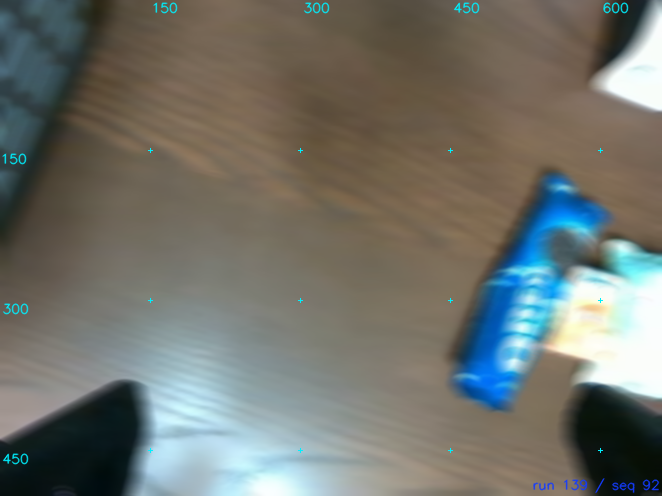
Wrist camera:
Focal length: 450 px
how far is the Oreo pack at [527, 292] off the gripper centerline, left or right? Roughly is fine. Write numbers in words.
Right by thirteen centimetres.

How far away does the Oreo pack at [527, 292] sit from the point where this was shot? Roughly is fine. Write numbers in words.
Thirty-five centimetres.

